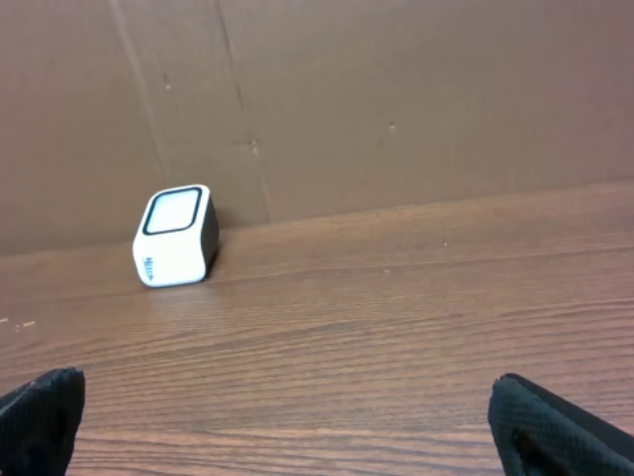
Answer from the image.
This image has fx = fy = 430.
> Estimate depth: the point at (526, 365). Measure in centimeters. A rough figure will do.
34
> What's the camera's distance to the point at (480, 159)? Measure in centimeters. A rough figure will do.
60
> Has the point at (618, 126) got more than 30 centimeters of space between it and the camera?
yes
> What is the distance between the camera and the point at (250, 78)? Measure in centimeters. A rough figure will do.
58
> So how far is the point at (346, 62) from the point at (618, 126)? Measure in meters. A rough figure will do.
0.35
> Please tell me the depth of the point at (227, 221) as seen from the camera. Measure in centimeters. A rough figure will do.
68
